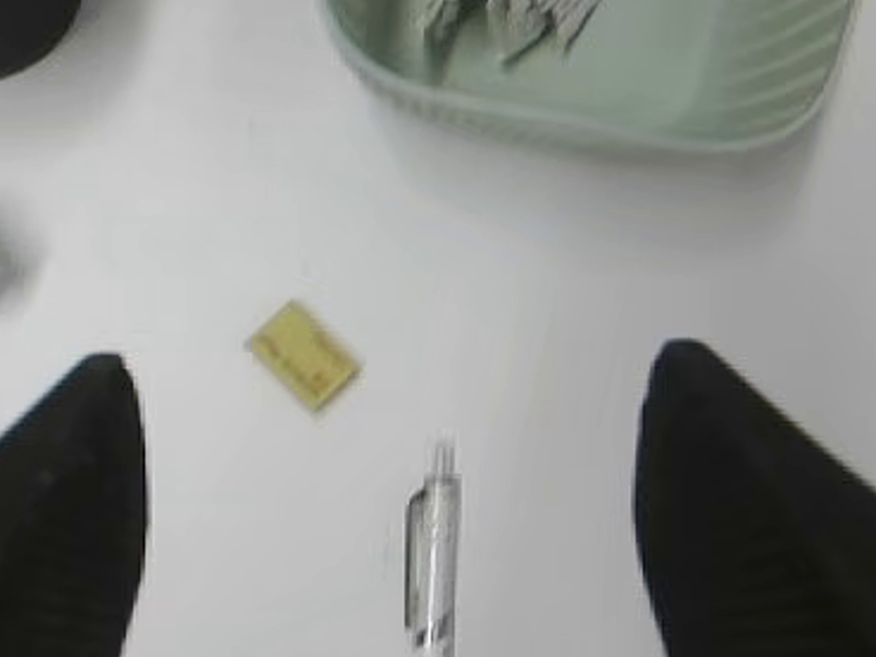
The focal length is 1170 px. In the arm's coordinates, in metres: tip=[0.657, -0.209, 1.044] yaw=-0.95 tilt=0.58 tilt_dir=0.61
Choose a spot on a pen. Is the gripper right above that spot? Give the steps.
Pen: pixel (434, 510)
Spot straight below the gripper: (376, 392)
Offset right in the image ~ 0.018 m
Offset up in the image ~ -0.037 m
Image right, in the arm's axes = (cos(yaw), sin(yaw)) = (cos(-0.95), sin(-0.95)) = (0.582, -0.813)
Image up, in the arm's axes = (-sin(yaw), cos(yaw)) = (0.813, 0.582)
Move = offset right * image right + offset up * image up = 0.018 * (0.582, -0.813) + (-0.037) * (0.813, 0.582) = (-0.020, -0.036) m
New position = tip + move = (0.657, -0.209) + (-0.020, -0.036) = (0.637, -0.245) m
Distance to move = sqrt((-0.020)**2 + (-0.036)**2) = 0.041 m
Lined up (within 0.02 m)? 0.041 >= 0.02, so no
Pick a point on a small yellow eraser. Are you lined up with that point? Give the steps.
Small yellow eraser: pixel (305, 358)
Spot straight below the gripper: (376, 392)
Offset right in the image ~ -0.023 m
Offset up in the image ~ 0.011 m
Image right, in the arm's axes = (cos(yaw), sin(yaw)) = (cos(-0.95), sin(-0.95)) = (0.582, -0.813)
Image up, in the arm's axes = (-sin(yaw), cos(yaw)) = (0.813, 0.582)
Move = offset right * image right + offset up * image up = -0.023 * (0.582, -0.813) + 0.011 * (0.813, 0.582) = (-0.004, 0.025) m
New position = tip + move = (0.657, -0.209) + (-0.004, 0.025) = (0.653, -0.184) m
Distance to move = sqrt((-0.004)**2 + 0.025**2) = 0.025 m
Lined up (within 0.02 m)? 0.025 >= 0.02, so no
